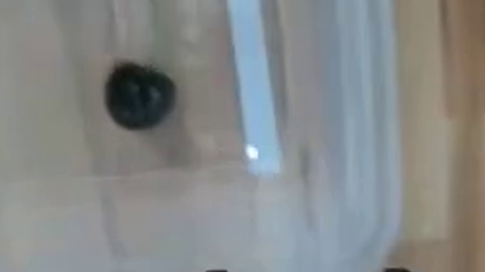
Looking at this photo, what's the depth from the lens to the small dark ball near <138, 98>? 23.1 centimeters.
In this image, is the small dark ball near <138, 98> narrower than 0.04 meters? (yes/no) Yes.
